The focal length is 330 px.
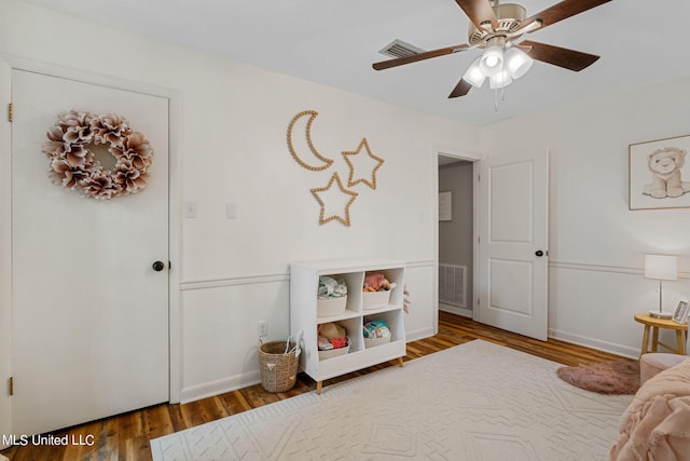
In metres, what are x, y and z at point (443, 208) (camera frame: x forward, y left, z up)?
(4.80, -1.42, 0.31)

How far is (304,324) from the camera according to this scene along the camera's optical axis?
95.4 inches

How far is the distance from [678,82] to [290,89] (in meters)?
3.13

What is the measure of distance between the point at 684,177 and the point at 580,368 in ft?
5.72

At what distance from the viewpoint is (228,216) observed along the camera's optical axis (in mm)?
2367

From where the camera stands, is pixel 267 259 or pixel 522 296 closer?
pixel 267 259

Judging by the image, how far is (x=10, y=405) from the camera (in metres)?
1.75

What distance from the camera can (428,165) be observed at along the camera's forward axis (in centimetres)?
355

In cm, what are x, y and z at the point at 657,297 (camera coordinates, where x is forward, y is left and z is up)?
(282, -264, -57)

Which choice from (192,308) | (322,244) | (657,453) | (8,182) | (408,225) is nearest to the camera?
(657,453)

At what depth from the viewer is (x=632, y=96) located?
294 centimetres

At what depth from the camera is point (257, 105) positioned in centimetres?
249

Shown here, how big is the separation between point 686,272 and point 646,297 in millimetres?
342

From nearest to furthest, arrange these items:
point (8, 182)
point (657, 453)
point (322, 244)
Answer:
point (657, 453) → point (8, 182) → point (322, 244)

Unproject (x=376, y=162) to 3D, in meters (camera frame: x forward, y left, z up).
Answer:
(3.16, -0.30, 0.64)

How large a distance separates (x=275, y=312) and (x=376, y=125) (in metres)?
1.92

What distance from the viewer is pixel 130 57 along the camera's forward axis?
80.4 inches

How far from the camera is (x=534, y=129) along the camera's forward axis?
361 cm

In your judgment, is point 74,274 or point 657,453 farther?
point 74,274

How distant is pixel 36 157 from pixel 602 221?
4303 mm

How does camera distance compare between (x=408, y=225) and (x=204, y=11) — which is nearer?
(x=204, y=11)

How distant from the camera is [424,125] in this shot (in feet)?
11.5

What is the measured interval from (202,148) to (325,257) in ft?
4.14
